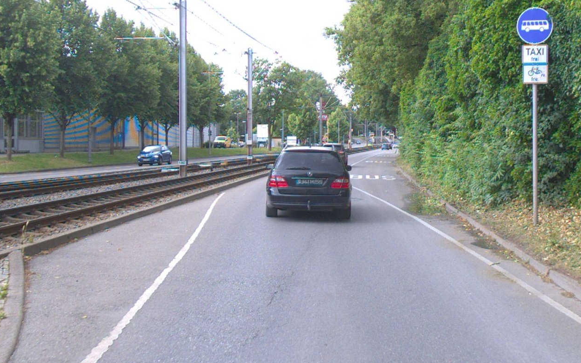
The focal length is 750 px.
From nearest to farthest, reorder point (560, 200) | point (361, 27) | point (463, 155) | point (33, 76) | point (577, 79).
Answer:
point (577, 79) < point (560, 200) < point (463, 155) < point (361, 27) < point (33, 76)

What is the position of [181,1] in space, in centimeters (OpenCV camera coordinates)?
(-480, -761, 3330)

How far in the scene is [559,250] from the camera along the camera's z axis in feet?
31.4

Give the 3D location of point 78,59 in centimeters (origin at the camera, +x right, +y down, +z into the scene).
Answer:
(-1648, -910, 5949)

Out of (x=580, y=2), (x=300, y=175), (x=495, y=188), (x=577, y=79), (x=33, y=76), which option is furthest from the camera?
(x=33, y=76)

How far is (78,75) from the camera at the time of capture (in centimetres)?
5696

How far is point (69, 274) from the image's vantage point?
8.89 meters

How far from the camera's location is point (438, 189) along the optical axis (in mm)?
22319

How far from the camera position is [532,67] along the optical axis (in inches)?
486

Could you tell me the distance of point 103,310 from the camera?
7.06 m

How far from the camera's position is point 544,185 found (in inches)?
530

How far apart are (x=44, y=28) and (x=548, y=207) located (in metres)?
42.2

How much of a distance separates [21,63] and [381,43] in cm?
2689

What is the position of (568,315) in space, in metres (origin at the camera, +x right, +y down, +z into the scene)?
(2.55, 1.17, 6.74)

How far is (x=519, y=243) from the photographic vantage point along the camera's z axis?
10834 mm

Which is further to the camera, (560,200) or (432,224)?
(432,224)

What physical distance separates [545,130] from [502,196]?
9.32ft

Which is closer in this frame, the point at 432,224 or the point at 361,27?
the point at 432,224

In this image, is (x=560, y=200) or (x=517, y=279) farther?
(x=560, y=200)

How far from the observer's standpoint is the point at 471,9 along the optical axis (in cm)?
1471

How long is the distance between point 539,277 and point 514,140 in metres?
6.30

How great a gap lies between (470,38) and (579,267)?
8.33 meters

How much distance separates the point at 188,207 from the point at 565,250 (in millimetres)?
9673
